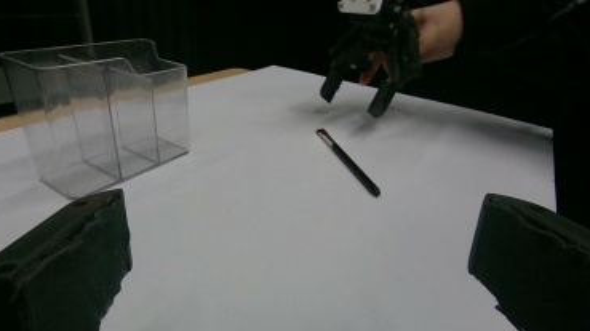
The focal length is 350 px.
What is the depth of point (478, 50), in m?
0.43
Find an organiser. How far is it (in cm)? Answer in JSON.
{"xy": [98, 91], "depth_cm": 25.4}
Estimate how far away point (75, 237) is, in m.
0.07
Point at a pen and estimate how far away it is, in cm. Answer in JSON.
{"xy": [366, 181], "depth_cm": 32.3}
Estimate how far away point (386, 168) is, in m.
0.36
